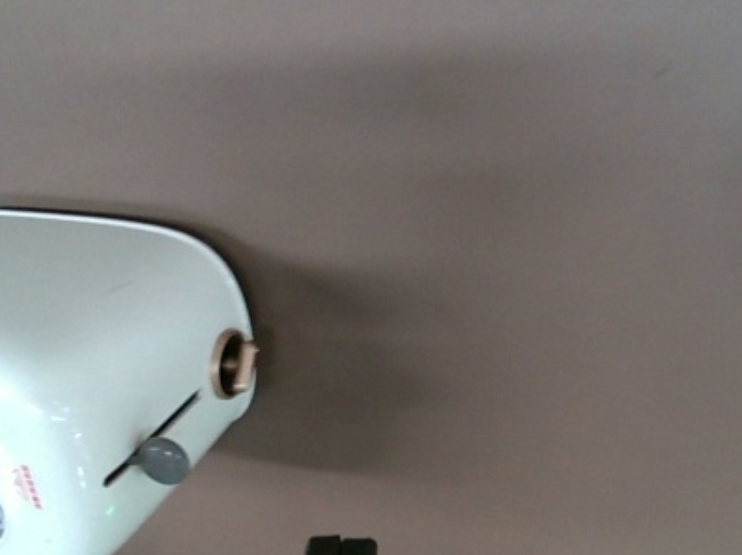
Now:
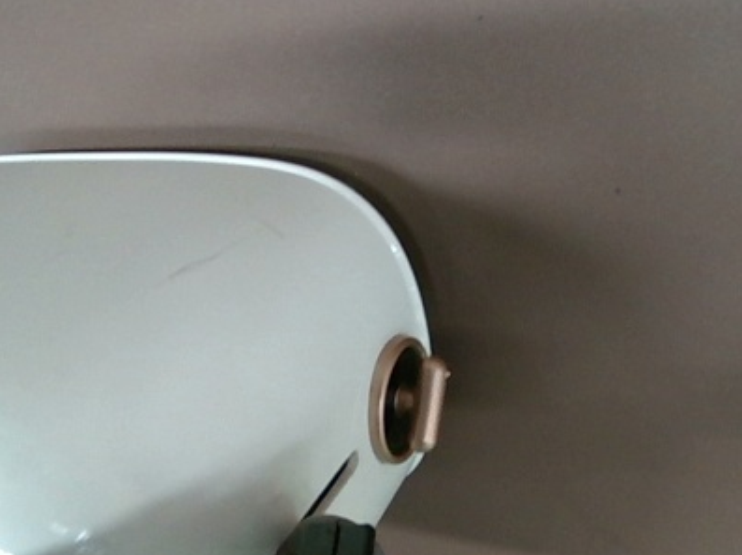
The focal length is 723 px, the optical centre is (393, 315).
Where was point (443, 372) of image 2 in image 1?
[254, 349]
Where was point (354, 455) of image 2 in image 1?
[199, 390]
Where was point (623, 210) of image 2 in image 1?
[352, 264]
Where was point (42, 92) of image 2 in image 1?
[9, 171]
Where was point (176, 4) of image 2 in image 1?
[105, 133]
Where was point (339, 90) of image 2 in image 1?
[200, 190]
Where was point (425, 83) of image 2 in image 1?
[247, 191]
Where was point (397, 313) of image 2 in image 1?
[229, 316]
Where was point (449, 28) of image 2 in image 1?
[259, 165]
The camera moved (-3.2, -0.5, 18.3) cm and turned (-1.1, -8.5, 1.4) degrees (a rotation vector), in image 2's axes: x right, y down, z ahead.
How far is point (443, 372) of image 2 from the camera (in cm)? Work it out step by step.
In image 1: (254, 349)
Lens distortion: small
Corrected for the turn = (254, 349) rotated by (1.1, 8.5, -1.4) degrees = (364, 337)
Disparity in x = 364 - 443 = -79 px
Pixels from centre = 364 - 393 = -29 px
Depth = (focal length * move right - pixels from centre * move ahead) / disparity = (723 * (-3.2) - (-29) * 18.3) / (-79) = (-2313.6 - (-530.7)) / (-79) = -1782.9 / (-79) = 22.6 cm
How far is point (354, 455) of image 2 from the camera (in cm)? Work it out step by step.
In image 1: (199, 390)
Lens distortion: small
Corrected for the turn = (199, 390) rotated by (1.1, 8.5, -1.4) degrees = (312, 377)
Disparity in y = 377 - 455 = -78 px
Pixels from centre = 377 - 315 = 62 px
Depth = (focal length * move down - pixels from centre * move ahead) / disparity = (723 * (-0.5) - 62 * 18.3) / (-78) = (-361.5 - 1134.6) / (-78) = -1496.1 / (-78) = 19.2 cm
